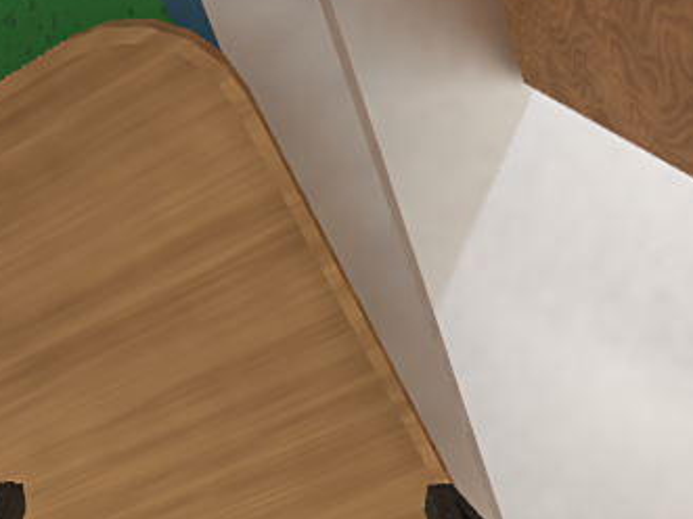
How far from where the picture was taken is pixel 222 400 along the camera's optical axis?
0.562ft

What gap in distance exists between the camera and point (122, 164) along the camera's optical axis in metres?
0.149

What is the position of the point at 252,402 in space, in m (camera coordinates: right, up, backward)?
(-0.021, -0.032, -0.172)

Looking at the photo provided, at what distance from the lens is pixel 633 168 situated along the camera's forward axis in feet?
3.375

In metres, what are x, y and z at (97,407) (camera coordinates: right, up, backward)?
(-0.055, -0.033, -0.168)

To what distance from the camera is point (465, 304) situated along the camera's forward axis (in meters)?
1.070

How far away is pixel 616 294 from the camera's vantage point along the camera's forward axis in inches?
42.98

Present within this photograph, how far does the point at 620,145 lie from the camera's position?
101.5 cm

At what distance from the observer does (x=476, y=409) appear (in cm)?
113.4

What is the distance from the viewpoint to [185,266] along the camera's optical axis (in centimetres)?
15.8
